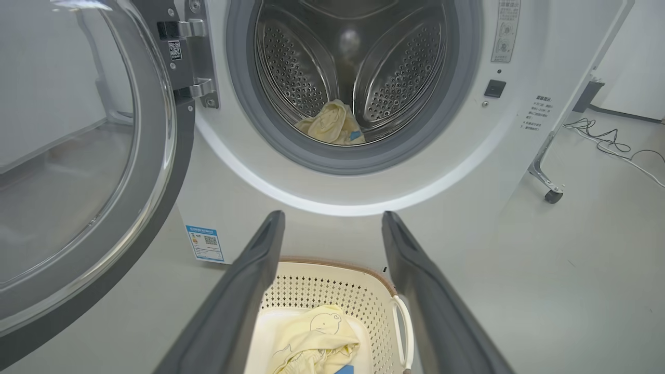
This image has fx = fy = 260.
What's the range from the camera to the spot at column 103, row 271?
[1] 7.7 inches
[2] 14.9 inches
[3] 28.9 inches
[4] 4.0 inches
Answer: 1
What's the range from the camera to the spot at column 160, row 290?
[1] 38.8 inches
[2] 20.6 inches
[3] 72.9 inches
[4] 137.2 inches
Answer: 2
What's the range from the camera to the spot at column 218, row 142?
[1] 15.6 inches
[2] 161.7 inches
[3] 74.2 inches
[4] 34.1 inches
Answer: 1
What's the range from the camera to the spot at column 566, row 356?
[1] 9.0 inches
[2] 18.9 inches
Answer: 2
